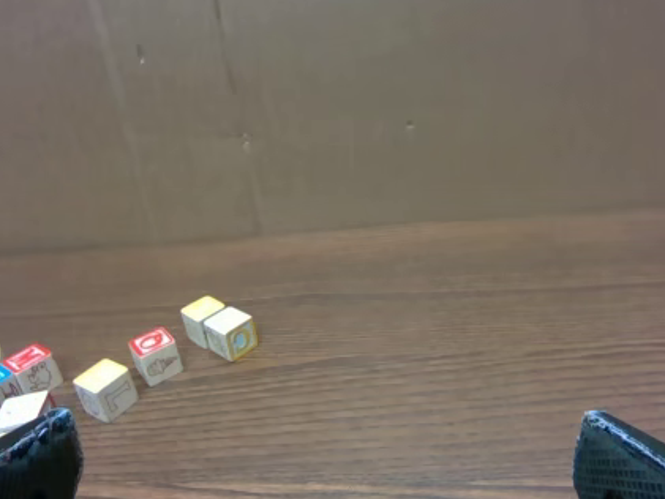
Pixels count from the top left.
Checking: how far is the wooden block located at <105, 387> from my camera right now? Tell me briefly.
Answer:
The depth is 14.4 inches.
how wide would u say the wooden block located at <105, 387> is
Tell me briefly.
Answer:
About 1.6 inches across.
